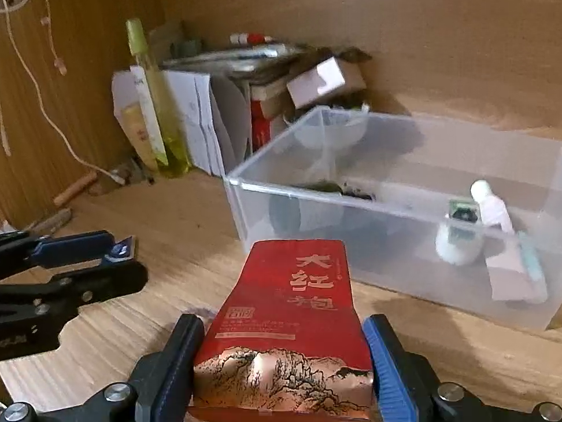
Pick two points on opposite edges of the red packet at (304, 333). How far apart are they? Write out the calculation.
Actual size ≈ 5.1 cm
Endpoints: (210, 328), (364, 337)
Apparent size = √((364 − 210)² + (337 − 328)²) = 154 px
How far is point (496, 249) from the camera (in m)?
0.180
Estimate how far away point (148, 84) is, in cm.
38.5
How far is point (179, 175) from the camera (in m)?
0.461
